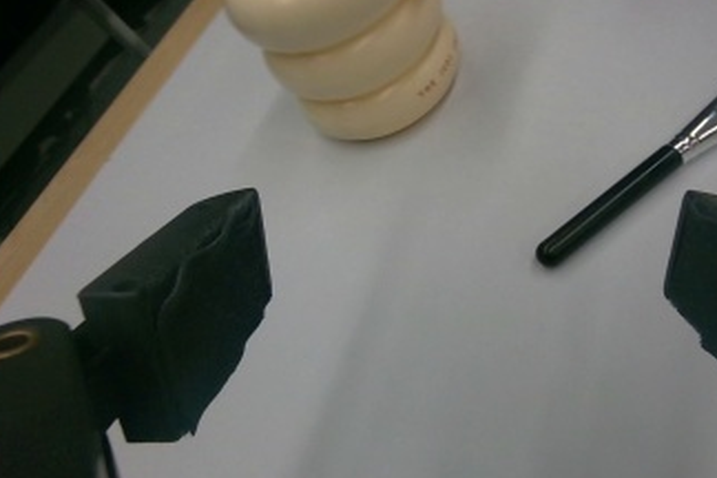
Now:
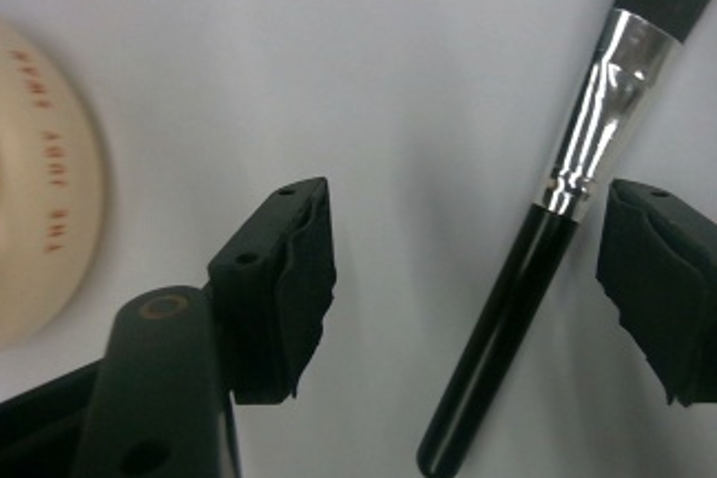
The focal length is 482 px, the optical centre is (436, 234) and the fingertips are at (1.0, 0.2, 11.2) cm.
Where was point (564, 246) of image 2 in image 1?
[667, 173]
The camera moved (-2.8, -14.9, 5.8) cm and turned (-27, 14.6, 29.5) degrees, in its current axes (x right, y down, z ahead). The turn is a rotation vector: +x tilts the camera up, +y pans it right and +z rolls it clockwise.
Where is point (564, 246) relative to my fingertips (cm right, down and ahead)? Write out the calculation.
Same point in image 1: (667, 173)
Lens distortion: small
Without the rotation = (667, 173) rotated by (27, -14.6, -29.5) degrees = (438, -169)
Disparity in y = -169 − 246 = -415 px
Pixels from centre = -169 − 234 = -403 px
Depth = (focal length × move down − pixels from centre × move ahead) ÷ disparity = (482 × (-14.9) − (-403) × 5.8) ÷ (-415) = (-7181.8 − (-2337.4)) ÷ (-415) = -4844.4 ÷ (-415) = 11.7 cm
Right of the camera = (x − centre x) × depth ÷ focal length = (564 − 436) × 11.7 ÷ 482 = 3.1 cm
Down from the camera = (y − centre y) × depth ÷ focal length = (246 − 234) × 11.7 ÷ 482 = 0.3 cm
Offset = (right, down, depth) − fingertips = (3.1, 0.3, 11.7) − (1.0, 0.2, 11.2) = (2.1, 0.1, 0.5) cm
Would the fingertips close on that exact spot? maybe
